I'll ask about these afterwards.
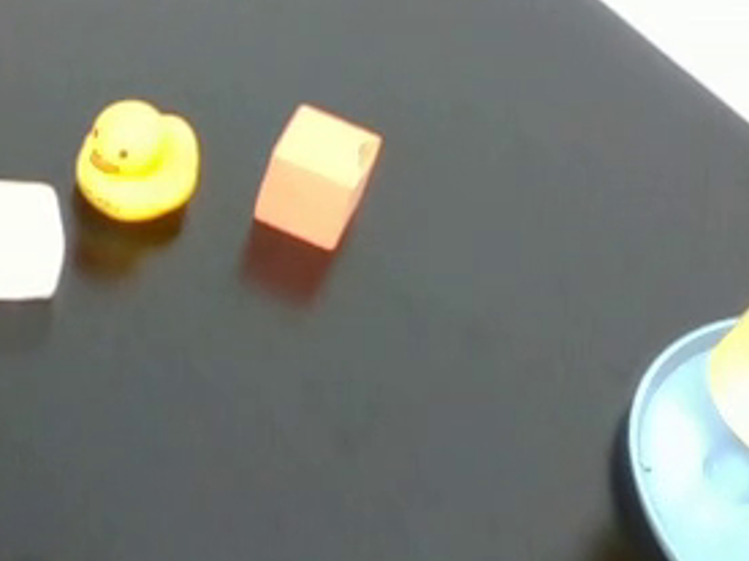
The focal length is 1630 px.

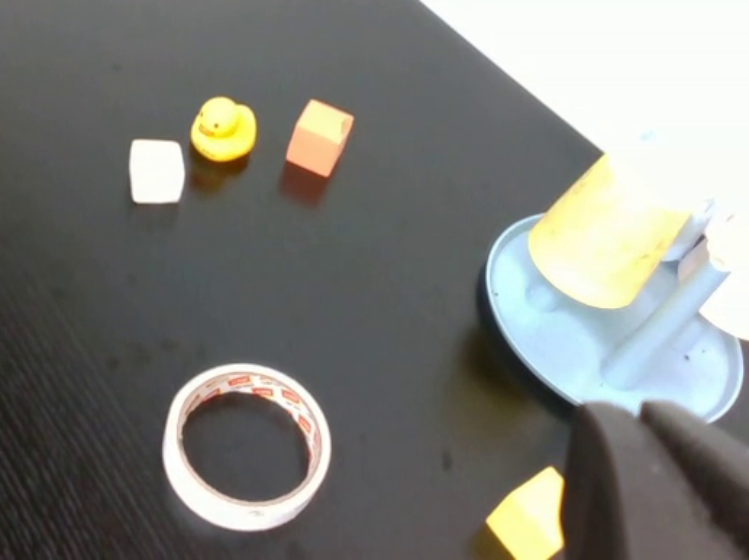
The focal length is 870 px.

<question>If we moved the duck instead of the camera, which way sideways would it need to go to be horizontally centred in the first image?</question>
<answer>right</answer>
